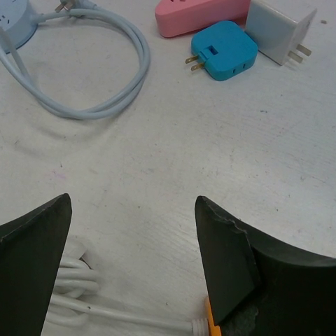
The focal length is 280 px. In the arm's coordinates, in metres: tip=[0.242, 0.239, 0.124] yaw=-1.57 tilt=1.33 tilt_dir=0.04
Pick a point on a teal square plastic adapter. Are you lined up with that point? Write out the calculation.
Teal square plastic adapter: at (224, 50)
Going straight down, the gripper lands at: (157, 241)
Offset right in the picture ≈ 0.079 m
Offset up in the picture ≈ 0.198 m
Picture right, in the arm's axes = (cos(yaw), sin(yaw)) = (cos(-1.57), sin(-1.57)) = (0.001, -1.000)
Picture up, in the arm's axes = (-sin(yaw), cos(yaw)) = (1.000, 0.001)
Move = offset right · picture right + offset up · picture up = 0.079 · (0.001, -1.000) + 0.198 · (1.000, 0.001) = (0.198, -0.079) m
Goal = tip + move = (0.242, 0.239) + (0.198, -0.079) = (0.440, 0.160) m
Length of the move = √(0.198² + (-0.079)²) = 0.213 m
Lined up (within 0.02 m)? 0.213 ≥ 0.02, so no
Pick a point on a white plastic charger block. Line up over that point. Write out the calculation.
White plastic charger block: at (280, 31)
Going straight down, the gripper lands at: (157, 241)
Offset right in the picture ≈ 0.130 m
Offset up in the picture ≈ 0.191 m
Picture right, in the arm's axes = (cos(yaw), sin(yaw)) = (cos(-1.57), sin(-1.57)) = (0.001, -1.000)
Picture up, in the arm's axes = (-sin(yaw), cos(yaw)) = (1.000, 0.001)
Move = offset right · picture right + offset up · picture up = 0.130 · (0.001, -1.000) + 0.191 · (1.000, 0.001) = (0.191, -0.130) m
Goal = tip + move = (0.242, 0.239) + (0.191, -0.130) = (0.433, 0.109) m
Length of the move = √(0.191² + (-0.130)²) = 0.231 m
Lined up to begin with (within 0.02 m)? 0.231 ≥ 0.02, so no
